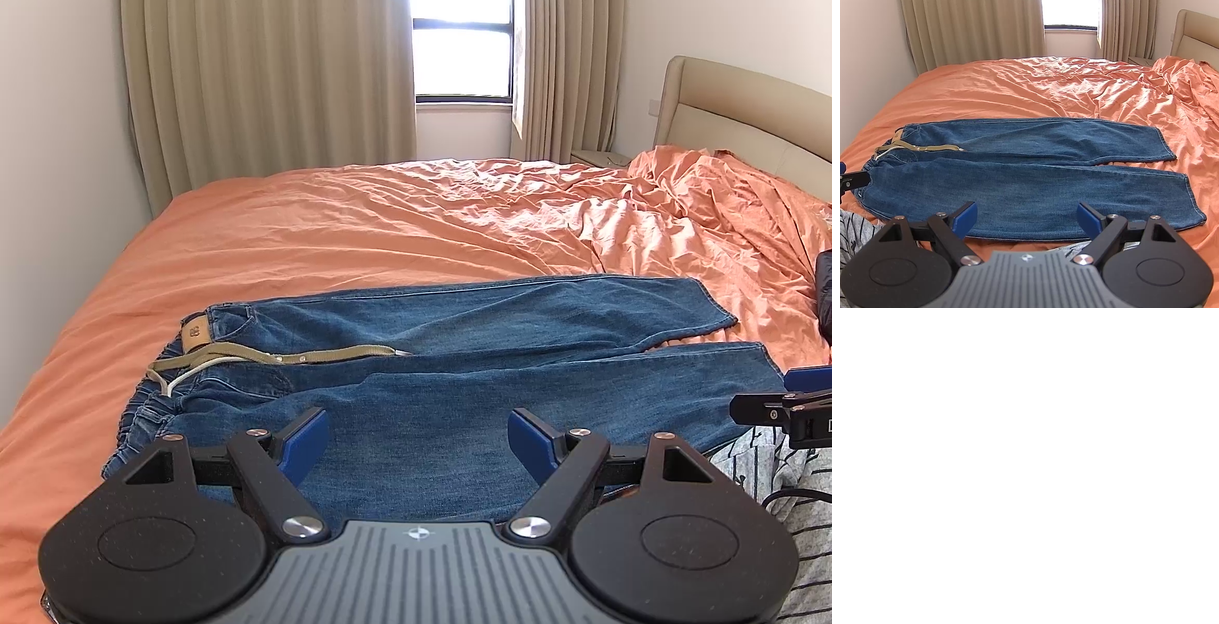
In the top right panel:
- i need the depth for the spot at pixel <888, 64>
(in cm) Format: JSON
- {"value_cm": 128.5}
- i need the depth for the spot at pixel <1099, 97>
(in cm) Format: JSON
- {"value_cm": 72.4}
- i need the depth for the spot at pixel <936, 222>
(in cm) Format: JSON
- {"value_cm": 8.0}
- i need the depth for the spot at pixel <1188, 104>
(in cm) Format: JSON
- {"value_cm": 69.5}
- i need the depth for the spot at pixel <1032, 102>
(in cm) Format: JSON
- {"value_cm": 71.4}
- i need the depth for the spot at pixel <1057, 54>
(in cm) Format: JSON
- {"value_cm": 179.4}
